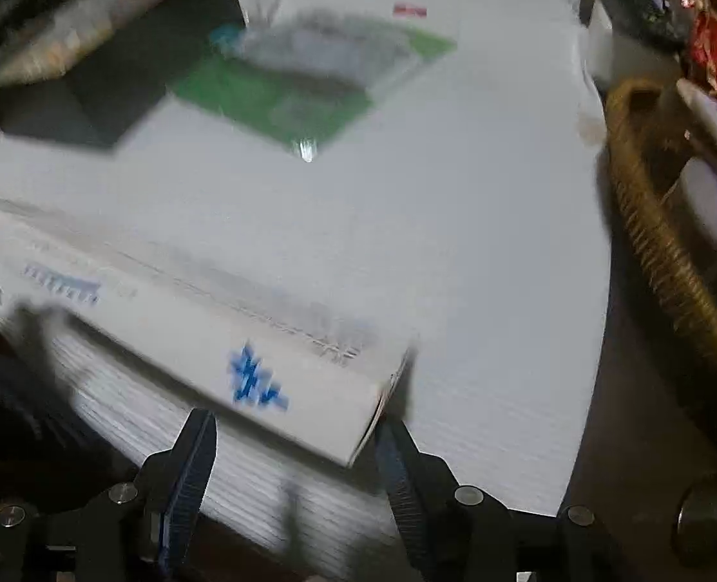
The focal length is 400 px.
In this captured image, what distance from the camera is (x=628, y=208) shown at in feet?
0.798

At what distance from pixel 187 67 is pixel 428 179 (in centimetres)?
32.7

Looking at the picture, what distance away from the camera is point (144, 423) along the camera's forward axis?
0.216 meters

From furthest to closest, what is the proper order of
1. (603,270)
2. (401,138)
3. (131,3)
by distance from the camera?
(131,3), (401,138), (603,270)

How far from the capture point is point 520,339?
0.240m

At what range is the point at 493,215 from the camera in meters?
0.285

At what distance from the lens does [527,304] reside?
0.251 m

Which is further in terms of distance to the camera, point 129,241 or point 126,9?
point 126,9

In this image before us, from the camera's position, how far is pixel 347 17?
44.0 cm

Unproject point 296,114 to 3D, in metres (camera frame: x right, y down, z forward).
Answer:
(-0.053, -0.165, 0.343)

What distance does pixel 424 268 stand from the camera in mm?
266

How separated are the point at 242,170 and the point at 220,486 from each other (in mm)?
247

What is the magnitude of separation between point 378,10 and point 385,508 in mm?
579

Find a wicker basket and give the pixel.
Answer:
[651, 244]

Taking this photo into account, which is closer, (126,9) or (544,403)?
(544,403)

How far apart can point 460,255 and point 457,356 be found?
7.3 centimetres

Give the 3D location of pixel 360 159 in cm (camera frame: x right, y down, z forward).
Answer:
(0.4, -10.7, 31.5)

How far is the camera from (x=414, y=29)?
42.9 cm
